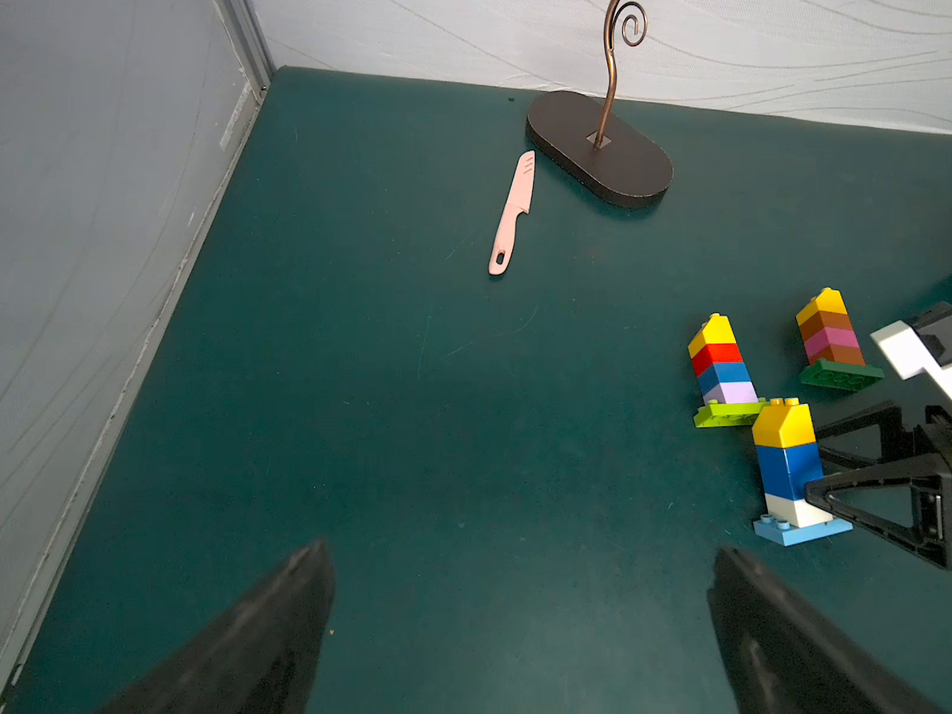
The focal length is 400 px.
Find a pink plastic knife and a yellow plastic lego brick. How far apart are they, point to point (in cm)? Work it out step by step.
Pink plastic knife: pixel (523, 178), depth ≈ 49.6 cm
Yellow plastic lego brick: pixel (781, 429), depth ≈ 31.9 cm
Difference in the image plane ≈ 32.8 cm
Depth difference = 49.6 − 31.9 = 17.7 cm
Total distance = √(difference in the image plane² + depth difference²) = √(32.8² + 17.7²) = 37.3 cm
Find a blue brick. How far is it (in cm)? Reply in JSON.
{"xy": [789, 466], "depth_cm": 31.4}
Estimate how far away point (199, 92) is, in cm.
46.9
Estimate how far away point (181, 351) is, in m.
0.358
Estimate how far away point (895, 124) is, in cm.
64.3
